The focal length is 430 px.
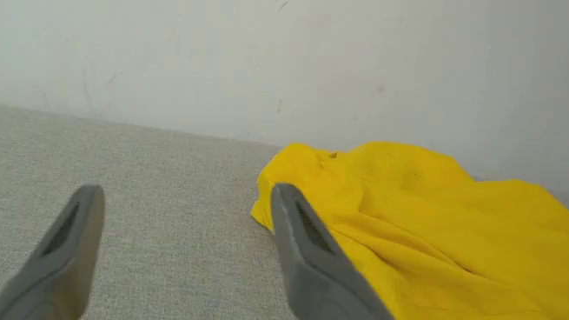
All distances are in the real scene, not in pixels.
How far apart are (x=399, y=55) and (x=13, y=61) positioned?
0.50 metres

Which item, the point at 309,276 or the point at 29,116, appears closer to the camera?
the point at 309,276

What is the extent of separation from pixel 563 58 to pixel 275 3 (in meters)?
0.38

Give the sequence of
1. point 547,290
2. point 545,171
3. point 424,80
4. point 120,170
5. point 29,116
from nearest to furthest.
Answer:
point 547,290
point 120,170
point 29,116
point 424,80
point 545,171

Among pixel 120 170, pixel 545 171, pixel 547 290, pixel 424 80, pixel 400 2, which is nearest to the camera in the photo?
pixel 547 290

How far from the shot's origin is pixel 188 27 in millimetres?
518

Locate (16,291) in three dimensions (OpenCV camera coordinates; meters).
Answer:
(-0.045, 0.023, 0.067)

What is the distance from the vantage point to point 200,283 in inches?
9.71

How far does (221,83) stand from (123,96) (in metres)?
0.13

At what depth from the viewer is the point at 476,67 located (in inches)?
23.47

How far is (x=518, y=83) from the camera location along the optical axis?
0.62 meters

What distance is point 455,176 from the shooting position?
41.1cm

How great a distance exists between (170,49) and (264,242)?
13.07 inches

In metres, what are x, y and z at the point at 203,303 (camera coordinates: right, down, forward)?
(-0.044, 0.079, 0.235)

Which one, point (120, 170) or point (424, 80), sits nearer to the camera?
point (120, 170)

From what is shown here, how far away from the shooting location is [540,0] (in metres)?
0.56

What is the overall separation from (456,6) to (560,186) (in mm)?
346

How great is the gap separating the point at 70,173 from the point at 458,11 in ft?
1.58

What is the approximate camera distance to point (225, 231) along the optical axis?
294mm

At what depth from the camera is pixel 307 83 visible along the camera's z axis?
57.9cm

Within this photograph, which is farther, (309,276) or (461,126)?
(461,126)

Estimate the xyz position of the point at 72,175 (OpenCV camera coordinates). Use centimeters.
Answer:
(-16.1, 1.3, 30.7)

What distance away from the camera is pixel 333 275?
0.267ft
